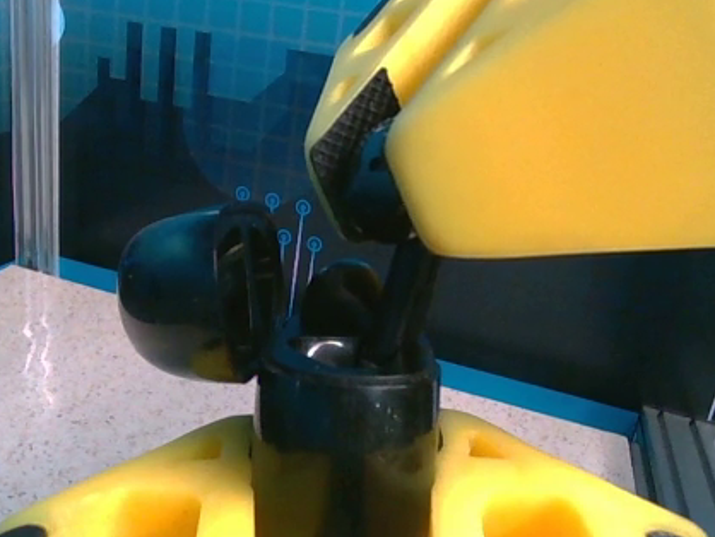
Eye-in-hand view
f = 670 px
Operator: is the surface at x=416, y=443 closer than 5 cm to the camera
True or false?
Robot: False.
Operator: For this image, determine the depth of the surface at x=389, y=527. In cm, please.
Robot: 7.7 cm.
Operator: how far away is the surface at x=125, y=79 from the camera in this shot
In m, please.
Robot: 0.737 m.
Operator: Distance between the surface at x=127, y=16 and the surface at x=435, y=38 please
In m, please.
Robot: 0.720 m.
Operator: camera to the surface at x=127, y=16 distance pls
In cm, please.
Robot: 71.0 cm.
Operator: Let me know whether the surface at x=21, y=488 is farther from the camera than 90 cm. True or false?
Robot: False.
